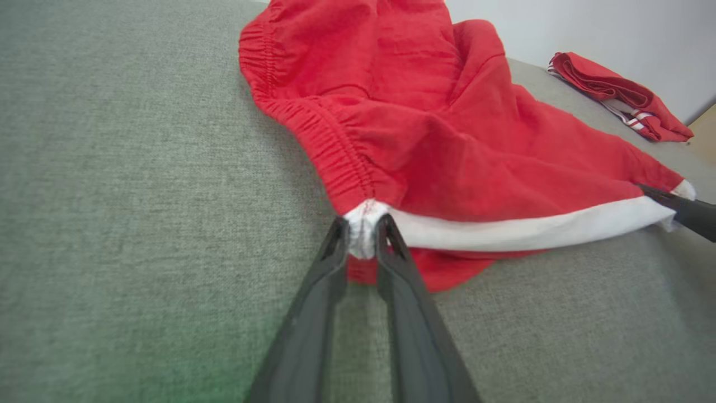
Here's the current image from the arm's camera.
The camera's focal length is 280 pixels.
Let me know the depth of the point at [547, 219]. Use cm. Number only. 13.7
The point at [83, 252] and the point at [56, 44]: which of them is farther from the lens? point at [56, 44]
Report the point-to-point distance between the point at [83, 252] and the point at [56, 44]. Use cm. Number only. 13.8
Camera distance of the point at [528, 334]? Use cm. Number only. 11.0
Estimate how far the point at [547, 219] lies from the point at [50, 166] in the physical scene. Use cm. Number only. 21.7
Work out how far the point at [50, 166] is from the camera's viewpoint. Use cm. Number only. 9.6
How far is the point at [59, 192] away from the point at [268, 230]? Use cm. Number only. 7.4
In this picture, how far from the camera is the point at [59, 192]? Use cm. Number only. 9.2
